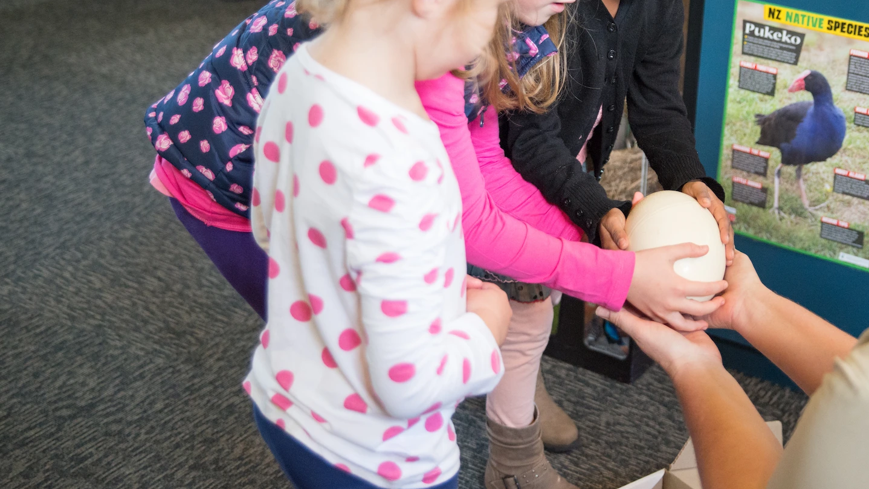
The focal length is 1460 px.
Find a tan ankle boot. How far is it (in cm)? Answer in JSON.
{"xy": [526, 474], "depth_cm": 213.2}
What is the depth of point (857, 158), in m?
2.245
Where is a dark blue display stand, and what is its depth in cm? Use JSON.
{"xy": [706, 98], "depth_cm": 233.3}
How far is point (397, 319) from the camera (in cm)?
144.2
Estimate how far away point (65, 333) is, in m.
2.494
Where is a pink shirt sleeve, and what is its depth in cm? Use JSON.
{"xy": [510, 231], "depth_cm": 180.3}
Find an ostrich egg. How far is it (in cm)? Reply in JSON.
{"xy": [678, 229], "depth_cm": 187.7}
